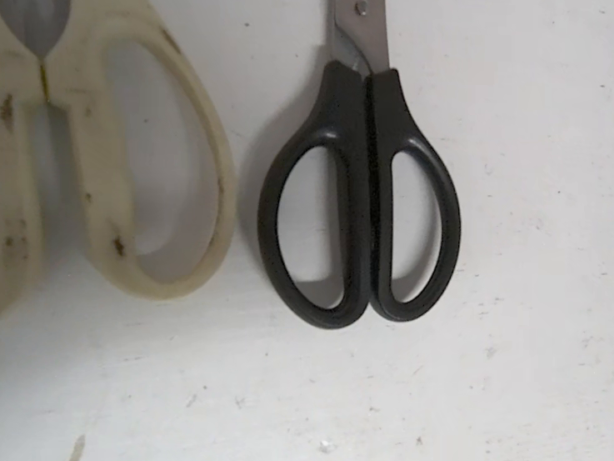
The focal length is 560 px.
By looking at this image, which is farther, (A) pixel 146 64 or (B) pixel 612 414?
(B) pixel 612 414

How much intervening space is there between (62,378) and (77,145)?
0.05 meters

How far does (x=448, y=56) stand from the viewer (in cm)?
19.3

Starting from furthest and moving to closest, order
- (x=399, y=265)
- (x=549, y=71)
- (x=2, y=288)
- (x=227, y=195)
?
(x=549, y=71) → (x=399, y=265) → (x=227, y=195) → (x=2, y=288)

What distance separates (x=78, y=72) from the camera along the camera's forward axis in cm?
13.9

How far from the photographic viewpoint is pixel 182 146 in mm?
158

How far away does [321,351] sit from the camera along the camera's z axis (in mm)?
173

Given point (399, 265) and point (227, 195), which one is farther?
point (399, 265)

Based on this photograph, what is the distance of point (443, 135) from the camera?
19.1cm

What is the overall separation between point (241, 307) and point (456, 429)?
0.297 ft

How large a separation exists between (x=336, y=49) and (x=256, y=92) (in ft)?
0.09

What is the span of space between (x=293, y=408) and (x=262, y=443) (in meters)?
0.01

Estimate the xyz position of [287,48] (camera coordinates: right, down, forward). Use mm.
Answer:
(-5, -49, 171)

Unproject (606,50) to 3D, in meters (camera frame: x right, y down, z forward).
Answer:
(0.122, -0.068, 0.222)

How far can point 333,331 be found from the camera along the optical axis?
0.17 meters

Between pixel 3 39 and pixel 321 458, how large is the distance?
0.13 m

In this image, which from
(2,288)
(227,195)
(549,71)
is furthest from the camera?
(549,71)

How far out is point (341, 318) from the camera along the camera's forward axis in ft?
0.54

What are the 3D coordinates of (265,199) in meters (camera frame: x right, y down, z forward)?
(-0.011, -0.007, 0.162)

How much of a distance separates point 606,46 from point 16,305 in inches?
8.84

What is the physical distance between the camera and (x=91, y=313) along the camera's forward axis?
0.15 m

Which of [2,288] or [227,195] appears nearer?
[2,288]

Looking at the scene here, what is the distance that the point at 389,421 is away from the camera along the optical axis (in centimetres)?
18.2
